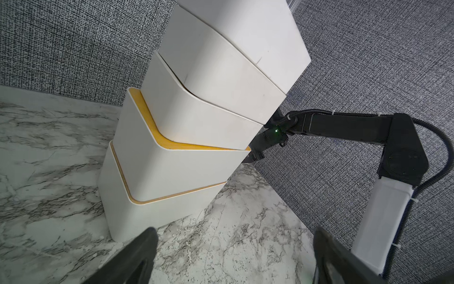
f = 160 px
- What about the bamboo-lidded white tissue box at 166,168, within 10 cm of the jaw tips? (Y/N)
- N
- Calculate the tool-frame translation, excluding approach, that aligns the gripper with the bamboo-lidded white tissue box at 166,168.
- left: 8.1 cm, down: 2.4 cm
